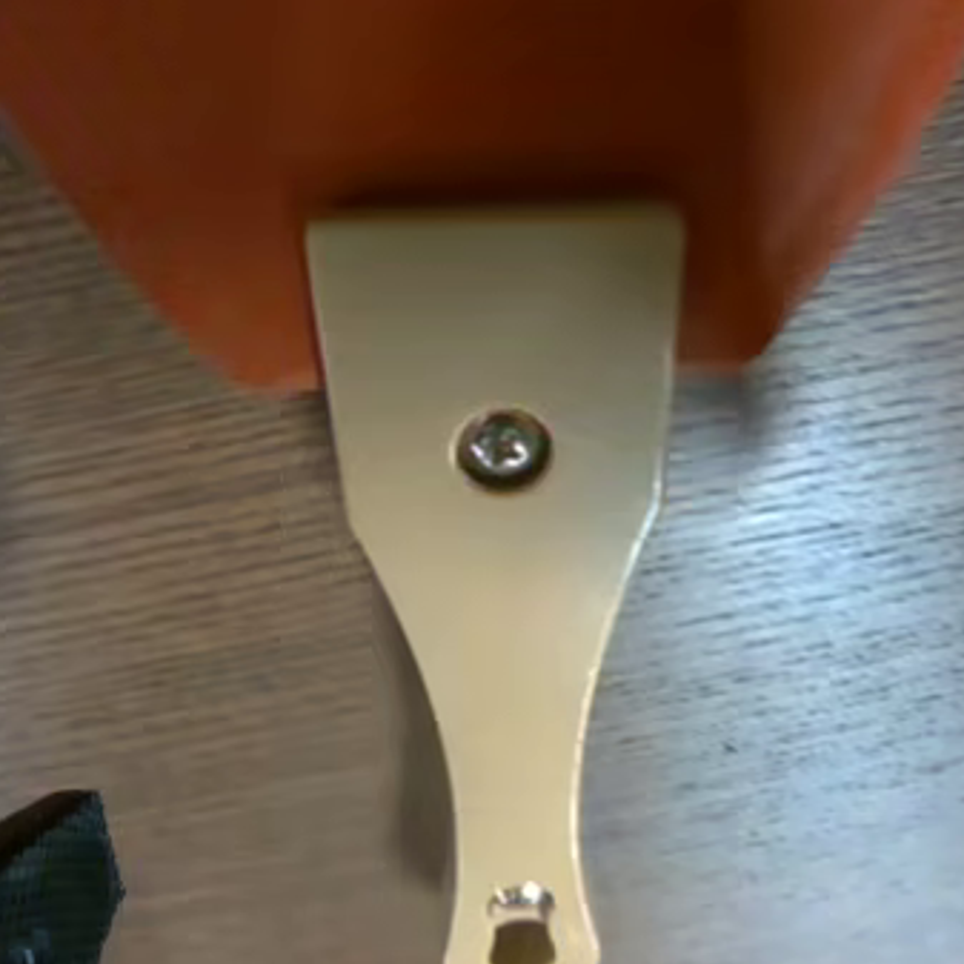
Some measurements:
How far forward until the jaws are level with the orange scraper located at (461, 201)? Around 1.5 centimeters to go.
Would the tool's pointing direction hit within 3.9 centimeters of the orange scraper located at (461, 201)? no
